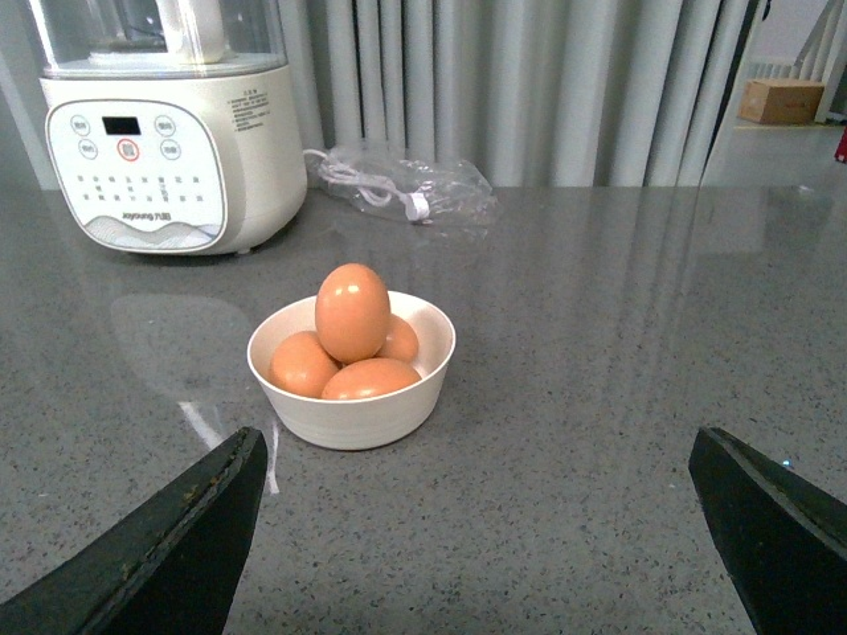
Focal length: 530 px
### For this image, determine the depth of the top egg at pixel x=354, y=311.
279 mm

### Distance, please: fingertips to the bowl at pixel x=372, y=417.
168 mm

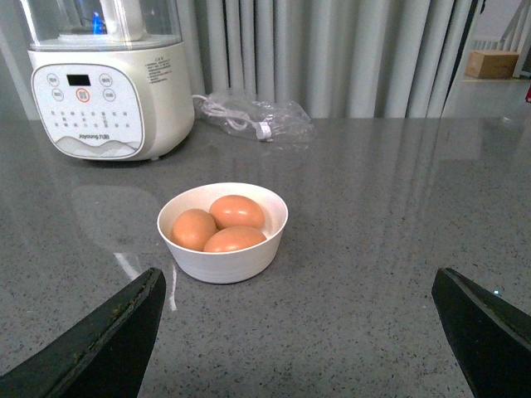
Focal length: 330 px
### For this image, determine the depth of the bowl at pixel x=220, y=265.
261 mm

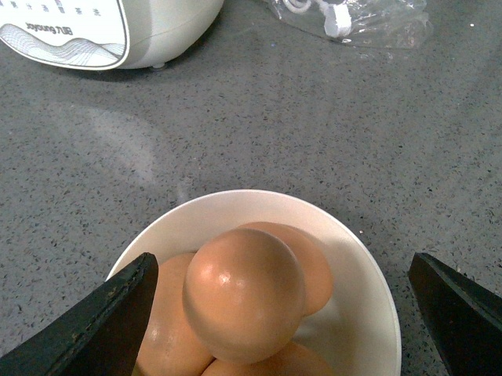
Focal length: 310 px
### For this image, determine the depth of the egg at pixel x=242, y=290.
88 mm

